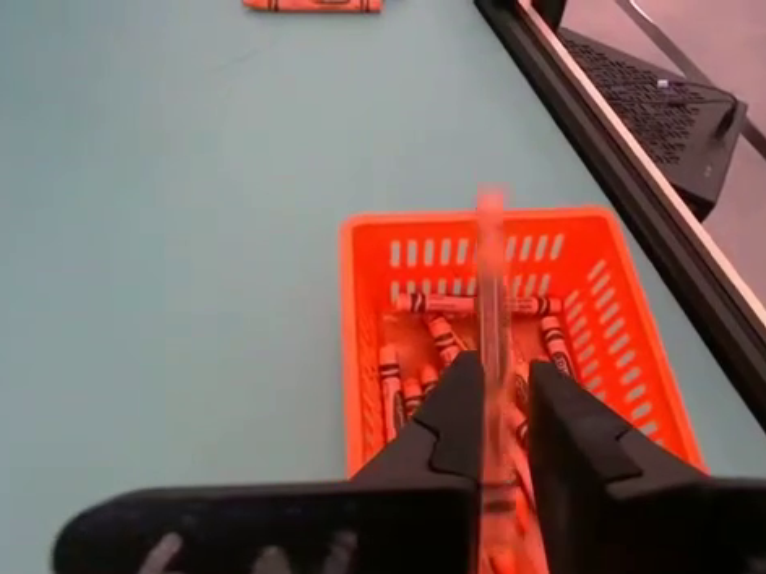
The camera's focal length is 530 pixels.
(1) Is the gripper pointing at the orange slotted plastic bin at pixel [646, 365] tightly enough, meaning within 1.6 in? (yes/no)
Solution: No.
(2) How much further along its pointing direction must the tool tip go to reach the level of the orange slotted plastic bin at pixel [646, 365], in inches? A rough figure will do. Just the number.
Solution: 3
